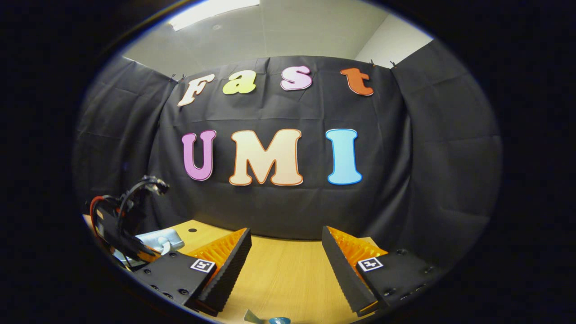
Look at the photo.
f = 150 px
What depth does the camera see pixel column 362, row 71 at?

I'd estimate 70.5 cm.

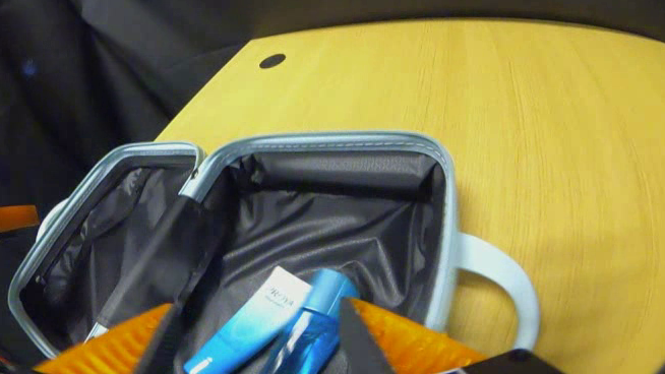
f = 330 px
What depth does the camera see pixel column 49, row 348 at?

I'd estimate 22.3 cm.

